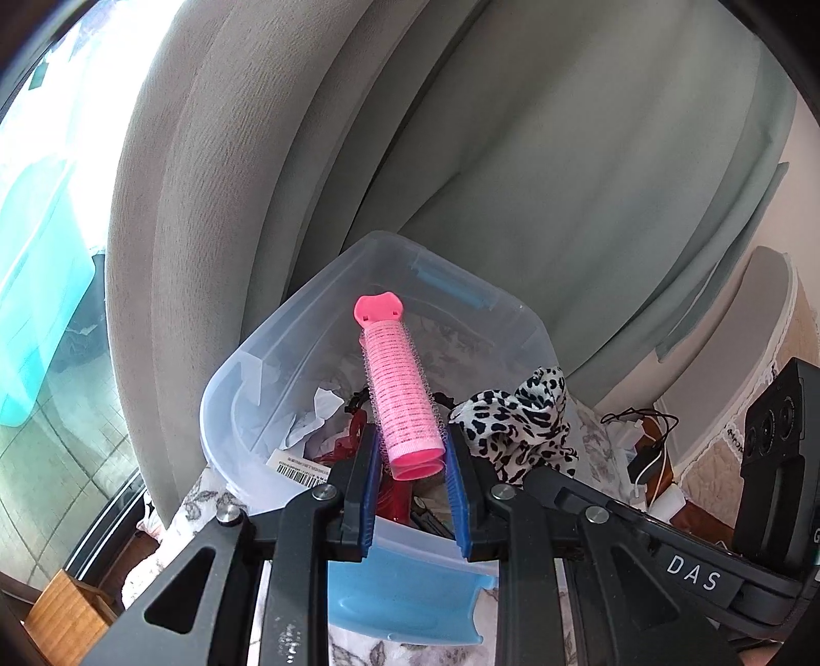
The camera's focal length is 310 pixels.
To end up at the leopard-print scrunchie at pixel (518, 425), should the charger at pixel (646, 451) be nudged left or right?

Left.

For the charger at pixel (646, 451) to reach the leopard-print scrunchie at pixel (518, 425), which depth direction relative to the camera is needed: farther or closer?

Closer.

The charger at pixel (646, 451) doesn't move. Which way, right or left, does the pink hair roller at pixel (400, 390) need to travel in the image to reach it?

Right.

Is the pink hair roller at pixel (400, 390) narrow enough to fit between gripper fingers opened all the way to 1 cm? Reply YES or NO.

NO.

